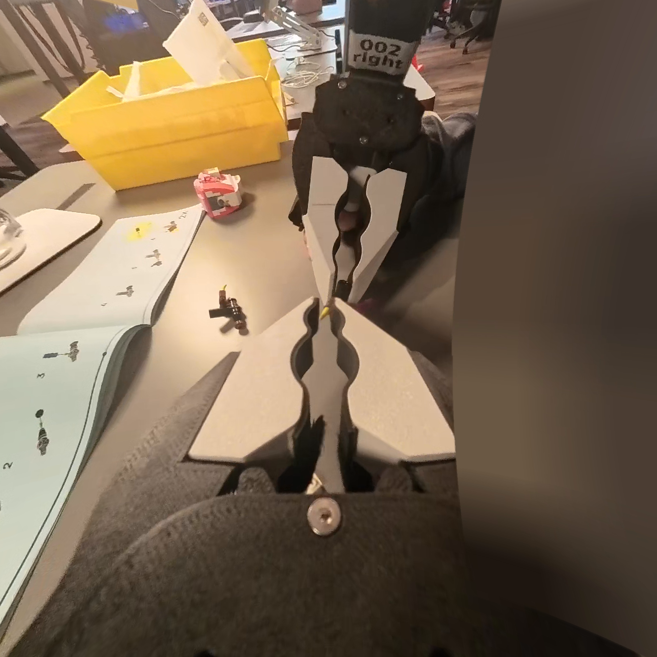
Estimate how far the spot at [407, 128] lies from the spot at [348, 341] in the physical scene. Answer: 16.5 centimetres.
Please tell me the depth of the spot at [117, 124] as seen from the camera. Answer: 35.3 centimetres.
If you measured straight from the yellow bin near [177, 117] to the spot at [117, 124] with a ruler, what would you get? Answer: 7.7 centimetres.
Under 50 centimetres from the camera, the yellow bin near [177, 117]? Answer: Yep.
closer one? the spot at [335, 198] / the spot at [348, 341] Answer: The spot at [348, 341].
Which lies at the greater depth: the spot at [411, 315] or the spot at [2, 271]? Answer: The spot at [2, 271].
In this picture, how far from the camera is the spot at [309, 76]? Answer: 68.7 centimetres.
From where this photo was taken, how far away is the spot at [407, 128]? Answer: 18.2 centimetres.
